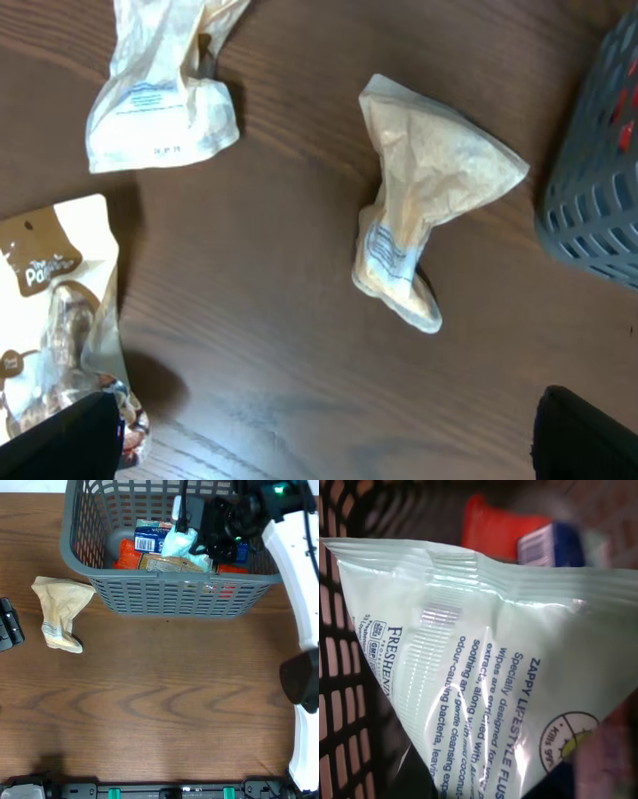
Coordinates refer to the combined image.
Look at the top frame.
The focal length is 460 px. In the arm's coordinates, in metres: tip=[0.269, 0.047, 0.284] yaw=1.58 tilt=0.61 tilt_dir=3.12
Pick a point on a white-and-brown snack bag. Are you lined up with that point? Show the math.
White-and-brown snack bag: pixel (56, 334)
Spot straight below the gripper: (287, 350)
Gap right in the image: about -0.176 m
Gap up in the image: about 0.011 m
Image right, in the arm's axes = (cos(yaw), sin(yaw)) = (cos(1.58), sin(1.58)) = (-0.009, 1.000)
Image up, in the arm's axes = (-sin(yaw), cos(yaw)) = (-1.000, -0.009)
Move = gap right * image right + gap up * image up = -0.176 * (-0.009, 1.000) + 0.011 * (-1.000, -0.009) = (-0.009, -0.176) m
Target = tip + move = (0.269, 0.047) + (-0.009, -0.176) = (0.260, -0.129) m
Distance to move = sqrt((-0.009)^2 + (-0.176)^2) = 0.176 m
Lined up (within 0.02 m)? 0.176 >= 0.02, so no
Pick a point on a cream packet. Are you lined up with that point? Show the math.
Cream packet: pixel (160, 85)
Spot straight below the gripper: (287, 350)
Gap right in the image: about -0.102 m
Gap up in the image: about 0.201 m
Image right, in the arm's axes = (cos(yaw), sin(yaw)) = (cos(1.58), sin(1.58)) = (-0.009, 1.000)
Image up, in the arm's axes = (-sin(yaw), cos(yaw)) = (-1.000, -0.009)
Move = gap right * image right + gap up * image up = -0.102 * (-0.009, 1.000) + 0.201 * (-1.000, -0.009) = (-0.200, -0.104) m
Target = tip + move = (0.269, 0.047) + (-0.200, -0.104) = (0.069, -0.057) m
Distance to move = sqrt((-0.200)^2 + (-0.104)^2) = 0.225 m
Lined up (within 0.02 m)? 0.225 >= 0.02, so no
